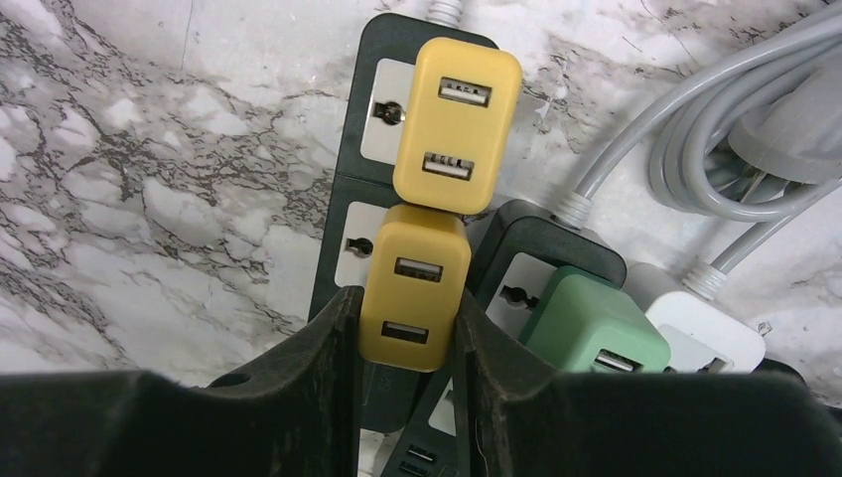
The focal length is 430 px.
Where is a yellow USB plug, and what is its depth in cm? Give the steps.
Position in the image: (422, 250)
Edges: (398, 366), (430, 210)
Size in the image = √((430 - 398)² + (366 - 210)²) = 159 px
Actual size ≈ 4.6 cm
Distance from the camera = focal length × actual size / size in the image = 430 × 4.6 / 159 = 12.4 cm
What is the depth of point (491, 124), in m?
0.113
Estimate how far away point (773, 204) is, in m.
0.146
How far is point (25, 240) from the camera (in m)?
0.204
